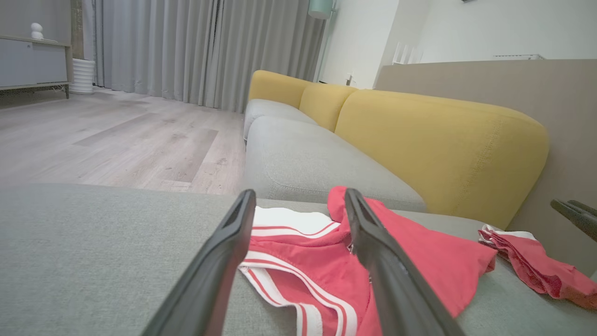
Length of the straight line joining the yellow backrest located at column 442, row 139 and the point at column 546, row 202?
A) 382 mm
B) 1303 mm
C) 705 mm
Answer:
A
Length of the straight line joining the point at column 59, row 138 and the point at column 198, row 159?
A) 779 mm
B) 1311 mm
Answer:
A
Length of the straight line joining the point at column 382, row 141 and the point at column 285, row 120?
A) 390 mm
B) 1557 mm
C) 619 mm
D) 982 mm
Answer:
C
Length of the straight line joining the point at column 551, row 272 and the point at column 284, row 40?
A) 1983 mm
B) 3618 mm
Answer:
B
